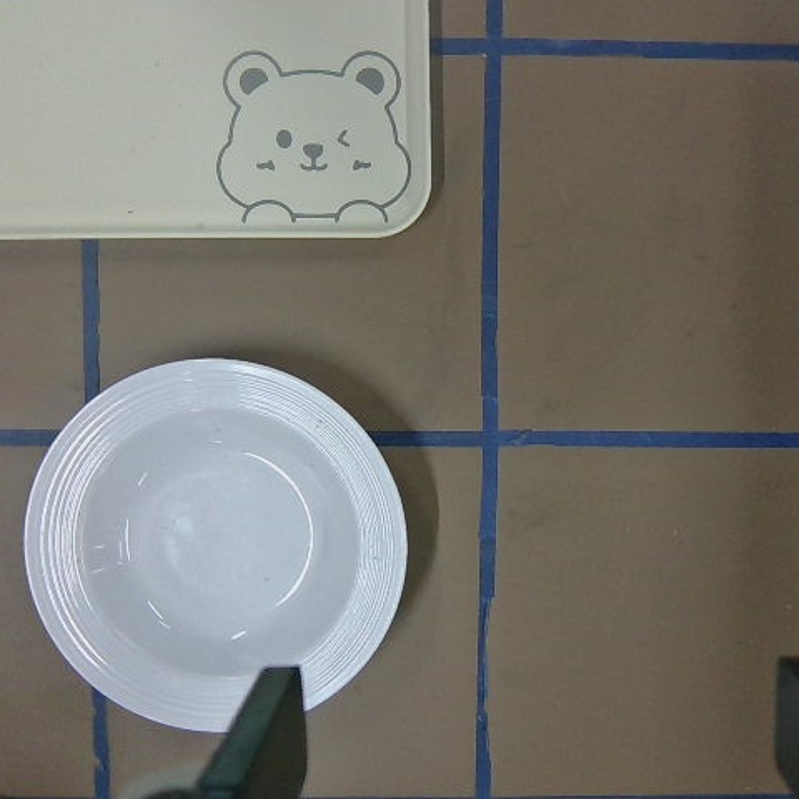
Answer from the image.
**To slide the plate @ (213, 536) to the nearest side edge of the photo, which way should it move, right or left?**
left

**If you faced the camera, which of your ears, right or left, would be farther from the plate @ (213, 536)?**
left

